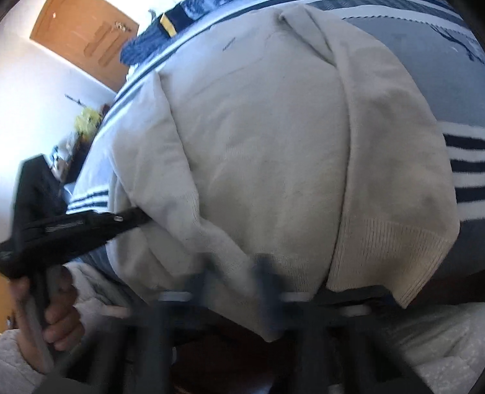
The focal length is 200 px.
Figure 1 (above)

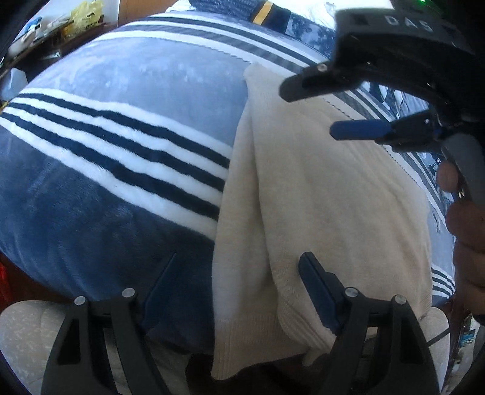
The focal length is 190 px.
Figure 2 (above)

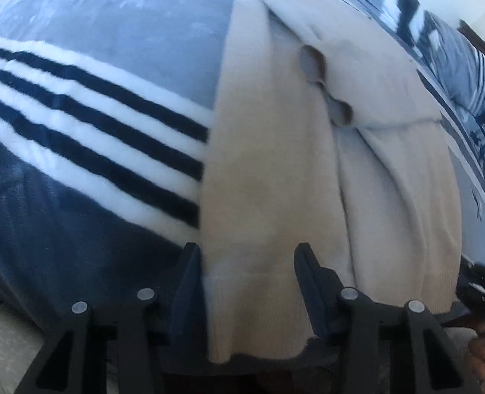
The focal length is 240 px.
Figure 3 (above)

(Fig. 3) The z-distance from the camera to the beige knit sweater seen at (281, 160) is 144 millimetres.
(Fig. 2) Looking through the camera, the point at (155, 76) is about 190 millimetres away.
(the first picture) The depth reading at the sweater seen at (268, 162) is 163 millimetres.
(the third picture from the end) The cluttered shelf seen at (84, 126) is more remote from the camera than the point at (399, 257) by 1138 millimetres.
